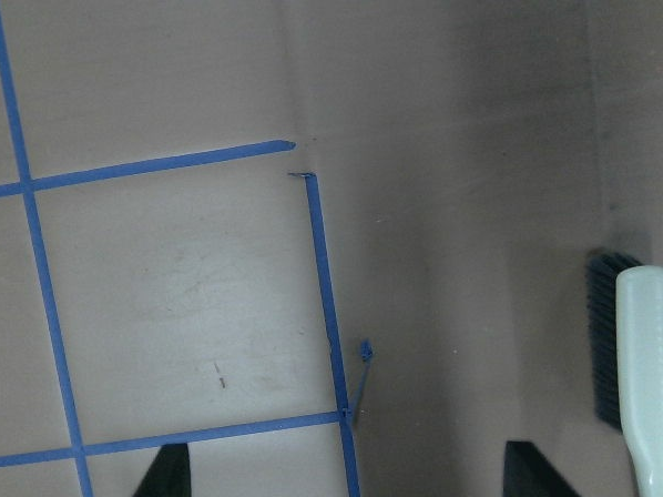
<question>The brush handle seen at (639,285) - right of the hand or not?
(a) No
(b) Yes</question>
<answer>b</answer>
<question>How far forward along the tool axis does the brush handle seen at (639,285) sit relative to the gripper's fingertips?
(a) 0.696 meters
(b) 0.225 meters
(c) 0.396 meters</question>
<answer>b</answer>
